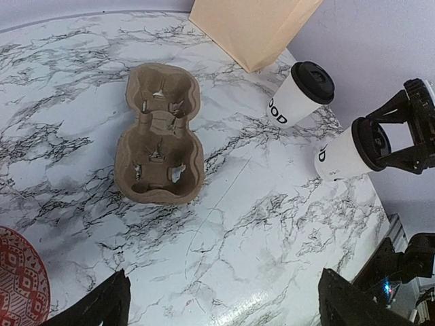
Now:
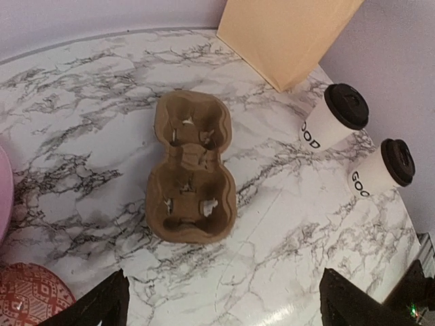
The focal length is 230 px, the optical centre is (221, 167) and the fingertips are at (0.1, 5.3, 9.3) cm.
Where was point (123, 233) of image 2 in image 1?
[92, 199]
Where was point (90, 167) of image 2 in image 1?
[61, 135]
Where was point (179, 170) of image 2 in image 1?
[148, 136]
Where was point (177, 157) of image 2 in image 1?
[147, 123]
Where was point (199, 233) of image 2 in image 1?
[168, 194]
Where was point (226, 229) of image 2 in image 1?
[194, 191]
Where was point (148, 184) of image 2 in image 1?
[117, 147]
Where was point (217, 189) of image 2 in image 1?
[185, 155]
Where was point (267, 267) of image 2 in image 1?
[236, 234]
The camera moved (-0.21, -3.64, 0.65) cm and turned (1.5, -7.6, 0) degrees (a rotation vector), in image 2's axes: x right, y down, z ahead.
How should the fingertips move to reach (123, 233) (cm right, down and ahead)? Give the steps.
Match in image 1: (92, 199)
Lens distortion: too large to triangulate
Depth: about 25.6 cm
Right of the camera: about -12.1 cm
Down from the camera: about 8.1 cm
From the fingertips = (right, down, depth) - fingertips = (-12.1, 8.1, 25.6) - (0.1, 5.3, 9.3) = (-12.2, 2.8, 16.3) cm
Between the fingers? no
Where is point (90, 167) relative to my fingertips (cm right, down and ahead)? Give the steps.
Match in image 1: (61, 135)
Lens distortion: too large to triangulate
Depth: about 27.6 cm
Right of the camera: about -17.8 cm
Down from the camera: about 0.0 cm
From the fingertips = (right, down, depth) - fingertips = (-17.8, 0.0, 27.6) - (0.1, 5.3, 9.3) = (-17.9, -5.3, 18.3) cm
Between the fingers? no
